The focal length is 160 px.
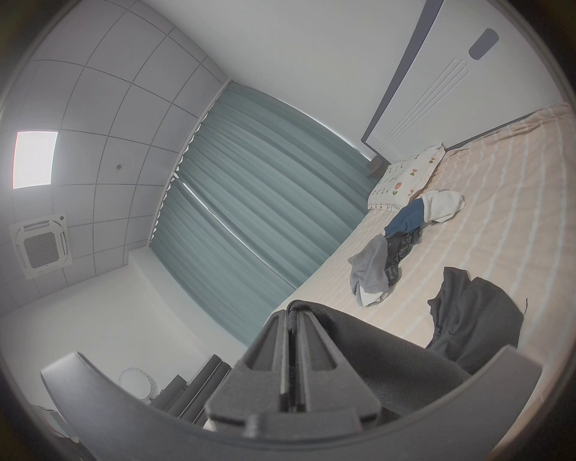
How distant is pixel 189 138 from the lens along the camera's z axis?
6.183ft

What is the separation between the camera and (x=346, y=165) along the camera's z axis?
61.00 inches

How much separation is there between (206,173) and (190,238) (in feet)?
3.375

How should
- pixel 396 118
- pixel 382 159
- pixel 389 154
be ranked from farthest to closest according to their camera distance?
1. pixel 382 159
2. pixel 389 154
3. pixel 396 118

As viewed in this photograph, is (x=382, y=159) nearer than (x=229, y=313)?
Yes

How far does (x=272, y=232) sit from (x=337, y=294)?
4.052 feet

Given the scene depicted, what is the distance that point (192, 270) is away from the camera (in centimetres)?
228.1

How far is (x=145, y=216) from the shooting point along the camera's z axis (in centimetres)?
208.4

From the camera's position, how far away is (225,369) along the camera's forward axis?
5.837ft

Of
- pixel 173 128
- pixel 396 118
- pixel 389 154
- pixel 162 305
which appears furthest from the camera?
pixel 162 305

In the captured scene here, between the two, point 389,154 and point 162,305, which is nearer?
point 389,154

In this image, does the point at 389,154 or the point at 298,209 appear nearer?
the point at 389,154

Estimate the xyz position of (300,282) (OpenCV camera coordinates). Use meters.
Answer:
(0.161, 0.638, 1.872)

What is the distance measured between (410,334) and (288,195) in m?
1.640

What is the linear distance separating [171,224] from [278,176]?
6.557 feet

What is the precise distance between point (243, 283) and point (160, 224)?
1887mm

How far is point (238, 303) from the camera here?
2.161m

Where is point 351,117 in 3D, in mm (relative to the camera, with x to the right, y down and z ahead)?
(509, -901, 1021)

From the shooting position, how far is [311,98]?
44.91 inches

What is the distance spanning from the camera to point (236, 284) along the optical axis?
210.4 cm

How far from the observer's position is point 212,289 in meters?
2.239

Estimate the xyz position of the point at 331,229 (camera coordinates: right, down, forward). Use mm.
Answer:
(495, -11, 1693)

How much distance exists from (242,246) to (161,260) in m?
1.950
